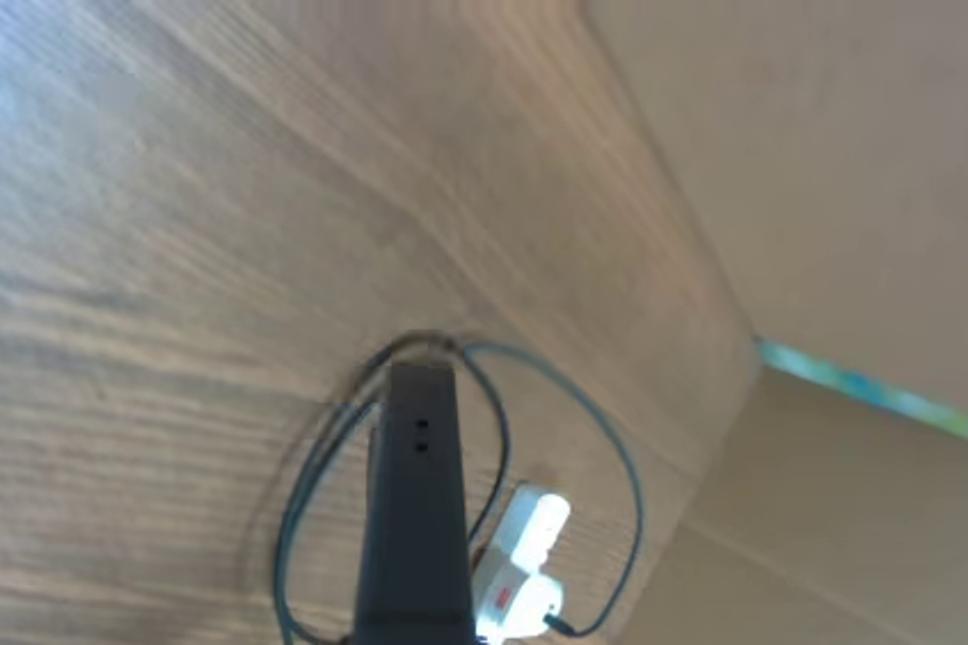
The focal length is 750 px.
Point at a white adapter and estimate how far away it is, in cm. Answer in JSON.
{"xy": [516, 593], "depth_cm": 54.1}
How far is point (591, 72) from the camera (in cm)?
44.2
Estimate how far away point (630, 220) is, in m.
0.54
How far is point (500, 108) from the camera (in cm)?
40.0
